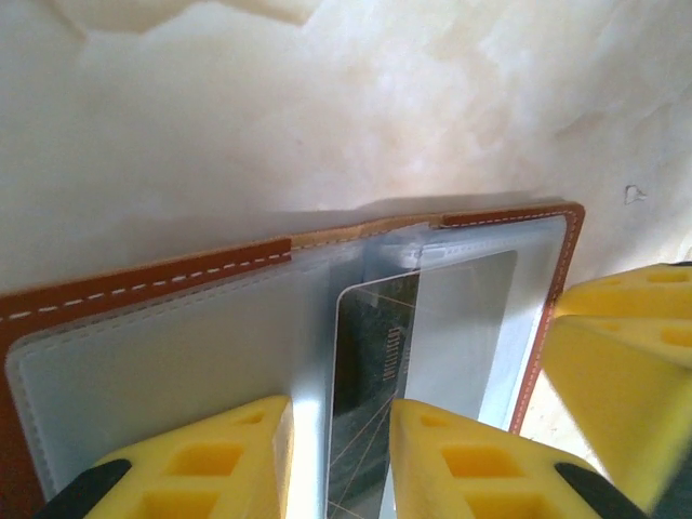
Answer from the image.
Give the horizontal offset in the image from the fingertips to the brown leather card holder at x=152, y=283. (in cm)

My estimate is 3.4 centimetres to the left.

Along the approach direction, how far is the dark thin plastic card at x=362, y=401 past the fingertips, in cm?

About 0.9 centimetres.

